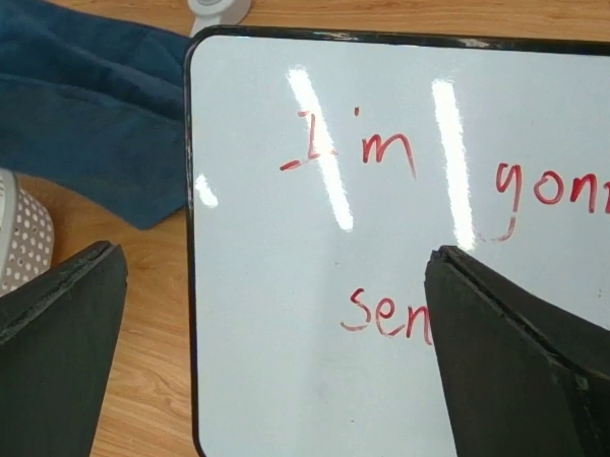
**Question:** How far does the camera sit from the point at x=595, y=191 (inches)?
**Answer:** 11.5 inches.

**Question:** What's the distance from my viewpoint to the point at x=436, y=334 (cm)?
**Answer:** 14.1 centimetres.

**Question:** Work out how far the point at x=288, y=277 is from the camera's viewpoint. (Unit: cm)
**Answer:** 38.2 centimetres.

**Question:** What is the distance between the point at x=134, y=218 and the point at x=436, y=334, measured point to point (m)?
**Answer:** 0.459 metres.

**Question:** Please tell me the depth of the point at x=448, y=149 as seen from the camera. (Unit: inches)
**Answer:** 12.4 inches.

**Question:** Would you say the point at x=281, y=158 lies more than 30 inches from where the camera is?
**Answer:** Nope.

